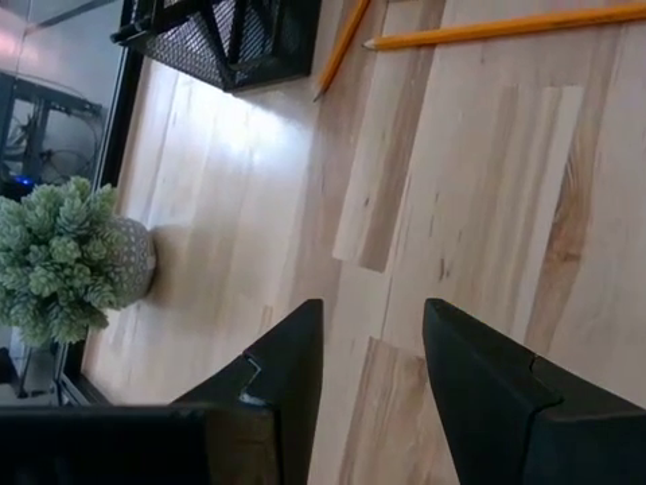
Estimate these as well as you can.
To slip past the plant without contact, should the gripper travel along the right or left part of the frame? right
With the gripper at the image centre, which of its sides is more likely to bump the plant, right or left? left
